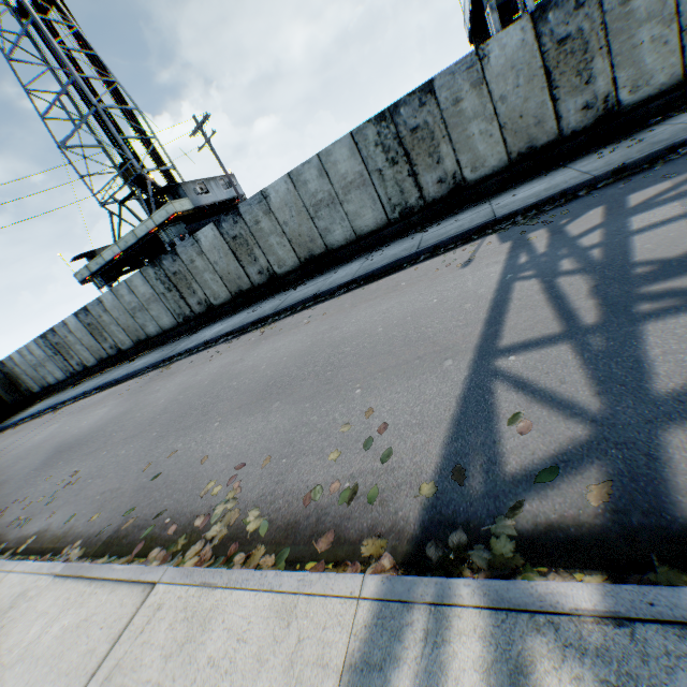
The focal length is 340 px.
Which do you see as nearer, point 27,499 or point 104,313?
point 27,499

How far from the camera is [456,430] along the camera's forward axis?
9.53ft

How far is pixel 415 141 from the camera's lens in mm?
9859

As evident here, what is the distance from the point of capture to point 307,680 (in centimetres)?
167

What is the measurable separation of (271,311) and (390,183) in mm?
5435

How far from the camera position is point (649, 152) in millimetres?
6348

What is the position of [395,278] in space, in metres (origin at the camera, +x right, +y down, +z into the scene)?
(1.21, -1.51, 7.98)

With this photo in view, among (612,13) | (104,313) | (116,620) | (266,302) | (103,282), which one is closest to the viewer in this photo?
(116,620)

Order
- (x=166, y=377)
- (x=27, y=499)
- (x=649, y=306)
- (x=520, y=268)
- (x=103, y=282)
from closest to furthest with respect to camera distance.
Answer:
(x=649, y=306)
(x=520, y=268)
(x=27, y=499)
(x=166, y=377)
(x=103, y=282)

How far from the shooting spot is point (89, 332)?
18.5 metres

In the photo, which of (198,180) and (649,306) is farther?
(198,180)

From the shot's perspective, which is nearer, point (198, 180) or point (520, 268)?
point (520, 268)

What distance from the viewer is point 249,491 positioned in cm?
357

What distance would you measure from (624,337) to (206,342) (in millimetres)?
11691

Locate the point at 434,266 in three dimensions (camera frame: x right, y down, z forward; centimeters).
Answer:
(193, -164, 732)

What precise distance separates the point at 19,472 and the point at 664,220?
14.4m

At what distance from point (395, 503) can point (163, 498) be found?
3235 millimetres

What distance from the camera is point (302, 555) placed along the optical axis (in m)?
2.56

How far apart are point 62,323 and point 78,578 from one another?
66.9 ft

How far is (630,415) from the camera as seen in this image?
2273 millimetres

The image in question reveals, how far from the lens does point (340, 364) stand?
5246mm

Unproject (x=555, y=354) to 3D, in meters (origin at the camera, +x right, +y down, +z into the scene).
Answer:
(1.94, 0.10, 3.14)

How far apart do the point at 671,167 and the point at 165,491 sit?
9225mm
